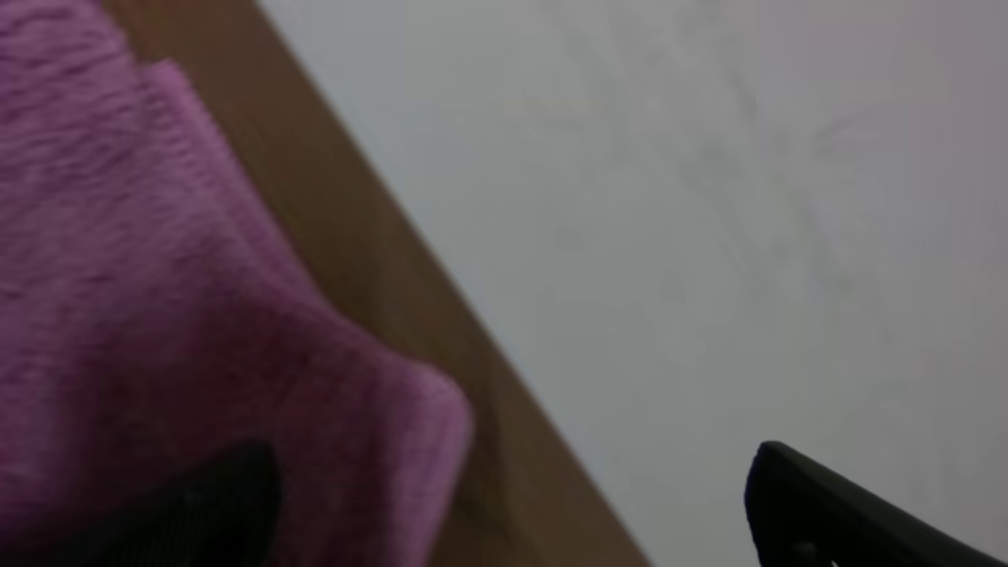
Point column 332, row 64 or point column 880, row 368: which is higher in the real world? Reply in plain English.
It's point column 880, row 368.
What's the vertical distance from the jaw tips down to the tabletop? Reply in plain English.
The drop is 8.4 cm.
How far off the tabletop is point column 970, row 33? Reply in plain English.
It's 21.5 cm up.
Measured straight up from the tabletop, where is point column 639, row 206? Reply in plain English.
Its height is 8.3 cm.
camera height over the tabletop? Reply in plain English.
The camera is at 14.5 cm.
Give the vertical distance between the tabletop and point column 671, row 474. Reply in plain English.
Its height is 3.1 cm.
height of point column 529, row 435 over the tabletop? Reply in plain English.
It's 0.0 cm up.
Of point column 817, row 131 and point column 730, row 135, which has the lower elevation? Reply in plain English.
It's point column 730, row 135.
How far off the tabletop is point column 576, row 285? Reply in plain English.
It's 3.9 cm up.
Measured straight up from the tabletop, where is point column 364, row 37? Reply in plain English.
Its height is 1.9 cm.
